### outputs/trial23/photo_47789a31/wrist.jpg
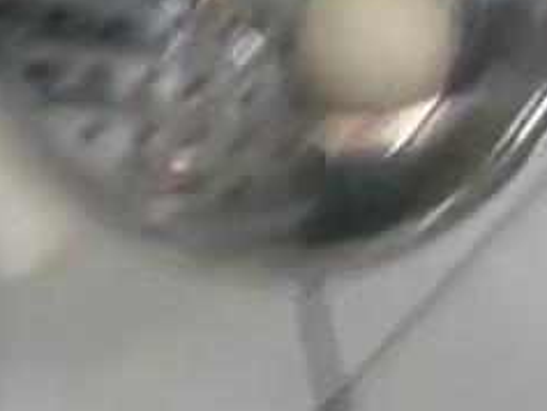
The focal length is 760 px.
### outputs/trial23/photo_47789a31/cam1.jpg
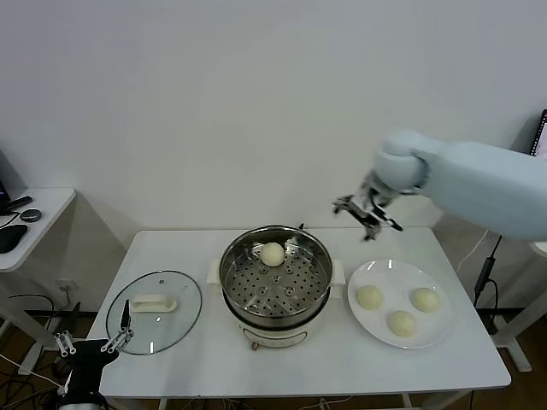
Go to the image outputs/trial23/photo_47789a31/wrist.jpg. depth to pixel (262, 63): 14.2 inches.
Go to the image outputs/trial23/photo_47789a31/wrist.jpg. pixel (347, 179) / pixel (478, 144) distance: 2.3 inches.
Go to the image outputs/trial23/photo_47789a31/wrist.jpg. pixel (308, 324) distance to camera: 22.6 inches.
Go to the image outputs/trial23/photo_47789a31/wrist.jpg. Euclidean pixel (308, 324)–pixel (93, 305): 6.6 inches.
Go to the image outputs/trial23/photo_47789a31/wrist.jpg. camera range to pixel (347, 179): 13.9 inches.
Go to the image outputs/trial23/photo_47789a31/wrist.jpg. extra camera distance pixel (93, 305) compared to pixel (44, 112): 6.8 inches.
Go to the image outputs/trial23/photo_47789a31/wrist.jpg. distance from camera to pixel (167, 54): 13.3 inches.
